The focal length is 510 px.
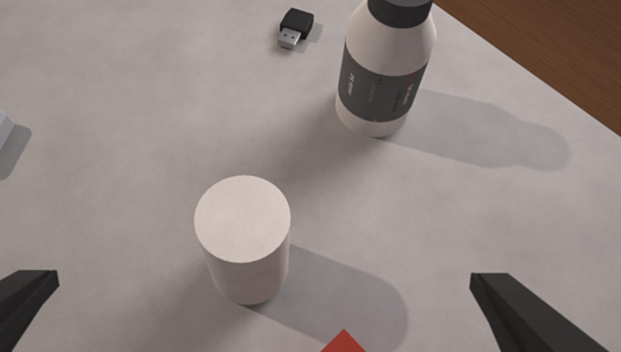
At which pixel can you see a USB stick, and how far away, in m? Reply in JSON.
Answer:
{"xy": [294, 27], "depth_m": 0.328}

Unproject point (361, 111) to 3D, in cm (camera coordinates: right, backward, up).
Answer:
(2.8, -28.1, 3.6)

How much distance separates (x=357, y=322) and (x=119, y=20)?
0.800ft

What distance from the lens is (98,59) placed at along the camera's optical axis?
31.7 centimetres

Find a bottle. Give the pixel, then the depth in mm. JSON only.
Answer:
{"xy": [384, 64], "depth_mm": 246}

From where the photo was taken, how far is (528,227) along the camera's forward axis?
0.904 ft

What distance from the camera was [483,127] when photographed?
30.7cm

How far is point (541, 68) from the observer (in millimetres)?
1492

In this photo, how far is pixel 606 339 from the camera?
0.25m

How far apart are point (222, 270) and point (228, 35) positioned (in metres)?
0.18

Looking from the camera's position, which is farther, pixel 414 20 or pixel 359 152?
pixel 359 152

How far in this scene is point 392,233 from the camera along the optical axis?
269mm

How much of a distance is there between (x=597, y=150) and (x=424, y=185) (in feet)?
0.36

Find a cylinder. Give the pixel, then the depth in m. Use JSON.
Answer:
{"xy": [244, 237], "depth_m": 0.200}

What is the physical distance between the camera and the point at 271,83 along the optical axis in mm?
315

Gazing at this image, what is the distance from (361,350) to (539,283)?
113mm

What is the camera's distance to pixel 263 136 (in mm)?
295

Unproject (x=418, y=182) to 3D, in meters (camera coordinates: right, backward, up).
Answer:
(0.061, -0.286, -0.004)

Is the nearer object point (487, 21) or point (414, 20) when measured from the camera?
point (414, 20)

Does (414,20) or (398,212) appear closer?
(414,20)
